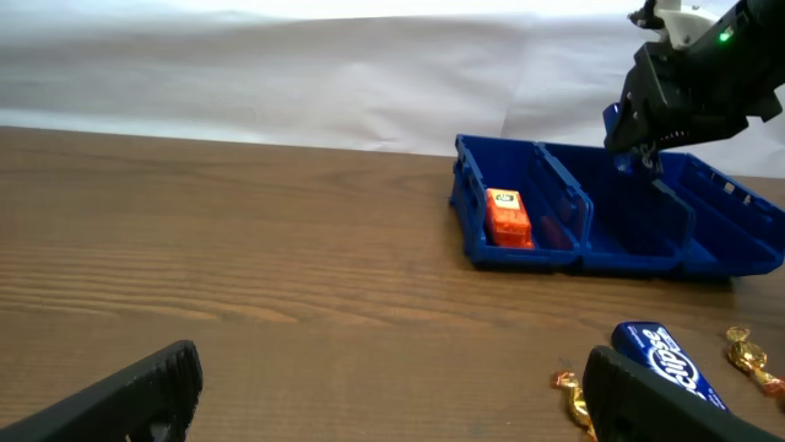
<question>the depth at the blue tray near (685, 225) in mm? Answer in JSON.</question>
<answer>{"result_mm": 369}</answer>
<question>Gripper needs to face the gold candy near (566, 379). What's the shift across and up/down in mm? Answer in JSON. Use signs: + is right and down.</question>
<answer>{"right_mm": 123, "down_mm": 157}</answer>
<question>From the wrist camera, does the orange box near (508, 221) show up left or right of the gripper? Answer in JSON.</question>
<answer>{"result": "right"}</answer>
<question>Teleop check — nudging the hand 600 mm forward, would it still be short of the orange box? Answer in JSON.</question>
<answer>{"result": false}</answer>
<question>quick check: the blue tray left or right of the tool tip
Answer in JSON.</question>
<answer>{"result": "right"}</answer>
